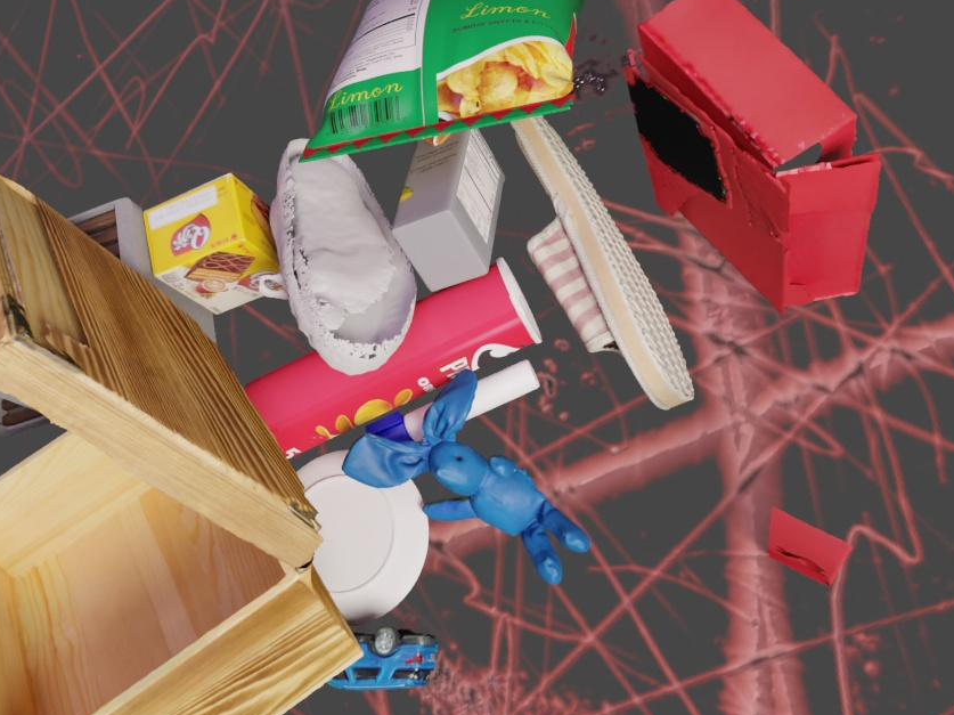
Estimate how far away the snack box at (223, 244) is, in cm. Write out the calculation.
Edge pixels: (200, 185), (226, 312)
True size across the view ≈ 10.6 cm
Size in pixels = √((226 - 200)² + (312 - 185)²) = 130 px
Focal length ≈ 1050 px
Depth = focal length · true size / size in pixels = 1050 · 10.6 / 130 = 85.6 cm
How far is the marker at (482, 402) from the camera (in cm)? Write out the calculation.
Edge pixels: (375, 434), (534, 370)
True size across the view ≈ 12.9 cm
Size in pixels = √((534 - 375)² + (434 - 370)²) = 171 px
Depth = focal length · true size / size in pixels = 1050 · 12.9 / 171 = 79.2 cm
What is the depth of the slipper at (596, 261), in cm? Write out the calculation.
Edge pixels: (511, 126), (677, 407)
True size across the view ≈ 23.3 cm
Size in pixels = √((677 - 511)² + (407 - 126)²) = 326 px
Depth = focal length · true size / size in pixels = 1050 · 23.3 / 326 = 75.0 cm
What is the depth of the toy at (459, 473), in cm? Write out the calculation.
Edge pixels: (432, 400), (560, 583)
True size across the view ≈ 15.7 cm
Size in pixels = √((560 - 432)² + (583 - 400)²) = 223 px
Depth = focal length · true size / size in pixels = 1050 · 15.7 / 223 = 73.9 cm
